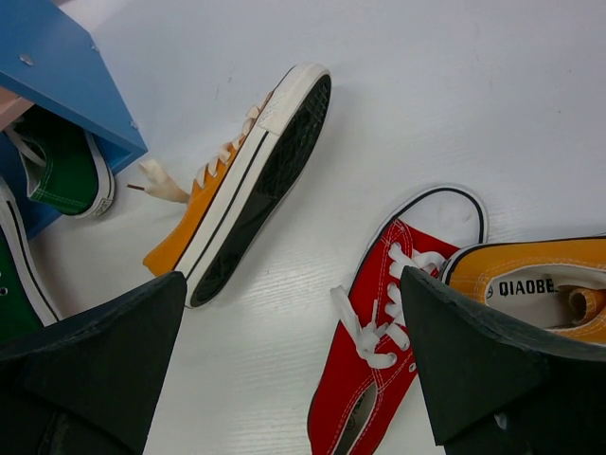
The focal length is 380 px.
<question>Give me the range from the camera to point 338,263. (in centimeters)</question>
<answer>Roughly 35.1 centimeters.</answer>
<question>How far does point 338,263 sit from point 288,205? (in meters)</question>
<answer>Roughly 0.077 meters in a straight line.</answer>
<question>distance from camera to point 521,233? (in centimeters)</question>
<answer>Roughly 31.5 centimeters from the viewpoint.</answer>
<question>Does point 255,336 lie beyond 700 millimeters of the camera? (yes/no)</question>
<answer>no</answer>
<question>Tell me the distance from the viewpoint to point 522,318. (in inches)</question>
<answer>Approximately 10.3 inches.</answer>
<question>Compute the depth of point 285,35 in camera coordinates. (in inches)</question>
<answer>It's roughly 15.8 inches from the lens.</answer>
